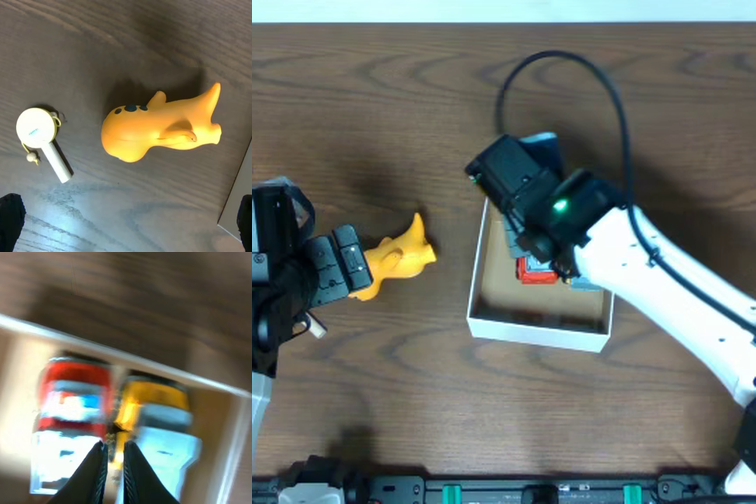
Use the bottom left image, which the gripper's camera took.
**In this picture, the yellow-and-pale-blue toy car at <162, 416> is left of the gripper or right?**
right

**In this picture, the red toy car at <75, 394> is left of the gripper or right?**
left

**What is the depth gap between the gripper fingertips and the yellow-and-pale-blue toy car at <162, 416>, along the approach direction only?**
6.7 cm

